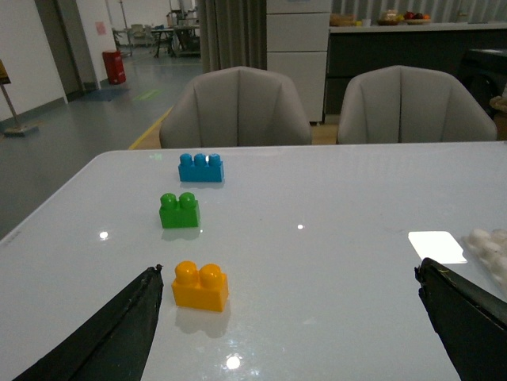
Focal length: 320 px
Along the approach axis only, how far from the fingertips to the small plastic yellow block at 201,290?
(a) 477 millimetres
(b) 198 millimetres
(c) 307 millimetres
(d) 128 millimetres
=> b
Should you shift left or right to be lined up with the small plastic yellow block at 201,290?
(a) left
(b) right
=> a
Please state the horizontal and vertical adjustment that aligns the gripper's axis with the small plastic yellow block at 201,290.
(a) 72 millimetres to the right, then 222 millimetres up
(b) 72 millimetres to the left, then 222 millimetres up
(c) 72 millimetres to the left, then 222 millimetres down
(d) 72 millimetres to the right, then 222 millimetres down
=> c
